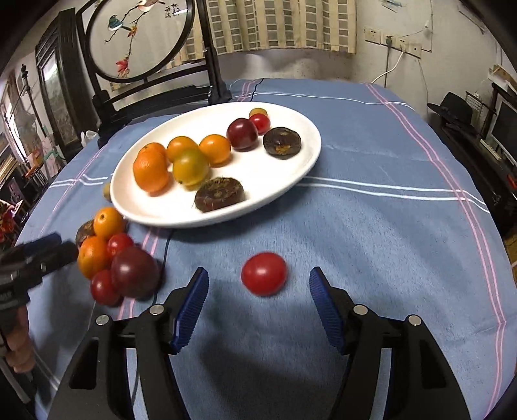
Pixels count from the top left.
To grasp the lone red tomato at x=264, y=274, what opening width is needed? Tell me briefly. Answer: Just about 1.2 inches.
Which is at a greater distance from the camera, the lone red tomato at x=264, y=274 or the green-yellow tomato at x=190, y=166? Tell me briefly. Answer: The green-yellow tomato is further away.
